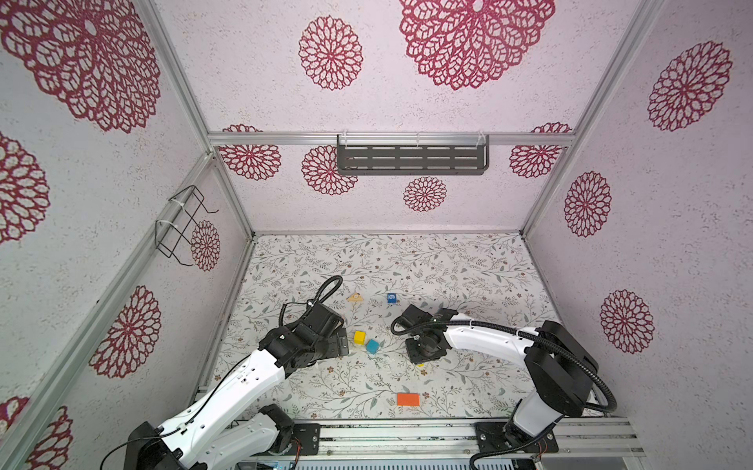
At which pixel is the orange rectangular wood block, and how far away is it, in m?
(402, 399), 0.820 m
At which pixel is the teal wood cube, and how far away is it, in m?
(372, 346), 0.924 m
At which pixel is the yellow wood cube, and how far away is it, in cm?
(359, 337), 91.3 cm
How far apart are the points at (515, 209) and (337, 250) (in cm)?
75.2
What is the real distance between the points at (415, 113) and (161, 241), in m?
0.789
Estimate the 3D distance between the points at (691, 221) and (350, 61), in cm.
89.7
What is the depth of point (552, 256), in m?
1.122
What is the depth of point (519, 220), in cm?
125.2
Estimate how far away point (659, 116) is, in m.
0.697
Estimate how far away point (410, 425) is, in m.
0.785
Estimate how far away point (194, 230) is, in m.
0.917
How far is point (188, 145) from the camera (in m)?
0.898
